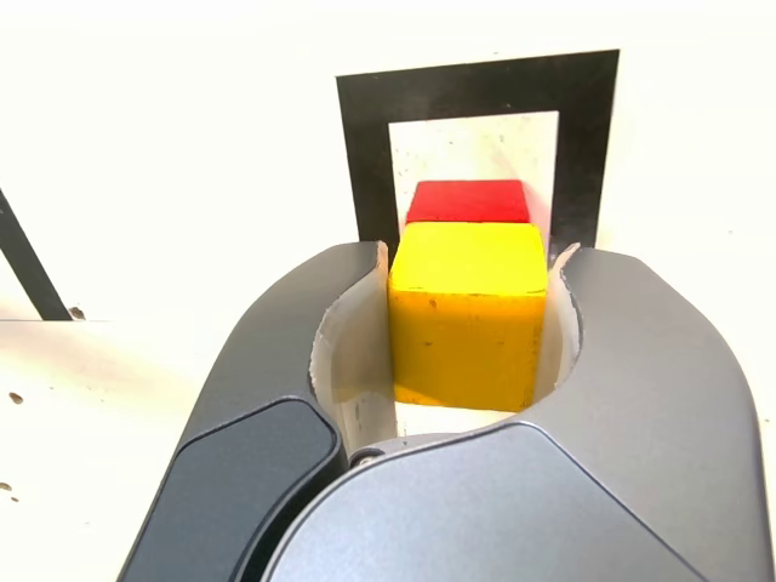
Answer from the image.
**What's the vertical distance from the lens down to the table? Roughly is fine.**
184 mm

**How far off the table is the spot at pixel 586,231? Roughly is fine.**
0 mm

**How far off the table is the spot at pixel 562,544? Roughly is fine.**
153 mm

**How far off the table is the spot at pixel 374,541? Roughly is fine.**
155 mm

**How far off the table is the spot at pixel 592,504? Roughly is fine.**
148 mm

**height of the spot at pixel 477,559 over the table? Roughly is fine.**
156 mm

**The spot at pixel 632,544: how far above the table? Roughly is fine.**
152 mm

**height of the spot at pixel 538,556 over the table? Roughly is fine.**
155 mm

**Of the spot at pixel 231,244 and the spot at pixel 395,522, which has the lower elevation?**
the spot at pixel 231,244

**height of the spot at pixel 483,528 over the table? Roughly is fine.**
152 mm

